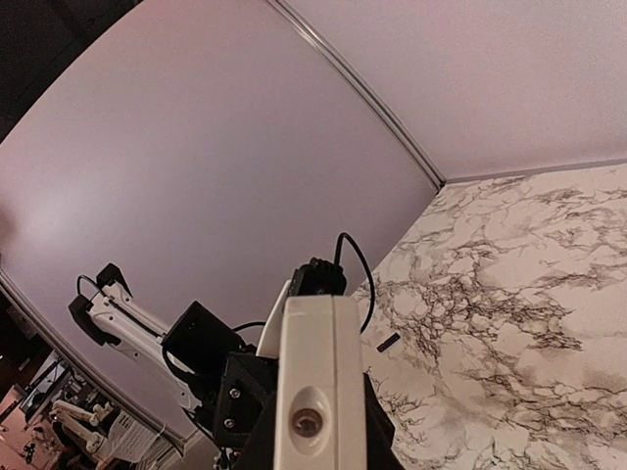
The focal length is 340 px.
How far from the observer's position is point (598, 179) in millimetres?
392

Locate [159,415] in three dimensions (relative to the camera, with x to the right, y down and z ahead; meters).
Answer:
(-0.387, 0.482, 0.744)

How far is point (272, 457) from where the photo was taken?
6.0 centimetres

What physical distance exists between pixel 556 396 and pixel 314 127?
2.508 feet

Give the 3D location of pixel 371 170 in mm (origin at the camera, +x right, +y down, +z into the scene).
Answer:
(175, -164, 875)

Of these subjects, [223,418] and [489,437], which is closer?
[223,418]

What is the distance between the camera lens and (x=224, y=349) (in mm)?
292

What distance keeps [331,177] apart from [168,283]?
18.82 inches

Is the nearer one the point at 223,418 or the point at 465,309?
the point at 223,418

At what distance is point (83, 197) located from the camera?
27.27 inches

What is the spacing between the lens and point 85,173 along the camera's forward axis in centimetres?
69.2

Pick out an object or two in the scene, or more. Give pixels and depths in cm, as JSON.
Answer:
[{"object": "small round lens", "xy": [306, 424], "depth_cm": 6.0}]

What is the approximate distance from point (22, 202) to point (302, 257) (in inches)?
29.43

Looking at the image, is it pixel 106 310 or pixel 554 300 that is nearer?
pixel 554 300

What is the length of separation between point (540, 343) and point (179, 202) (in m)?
0.75

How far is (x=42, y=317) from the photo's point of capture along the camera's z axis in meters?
0.66

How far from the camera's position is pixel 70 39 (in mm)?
2161

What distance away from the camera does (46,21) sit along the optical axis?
79.10 inches
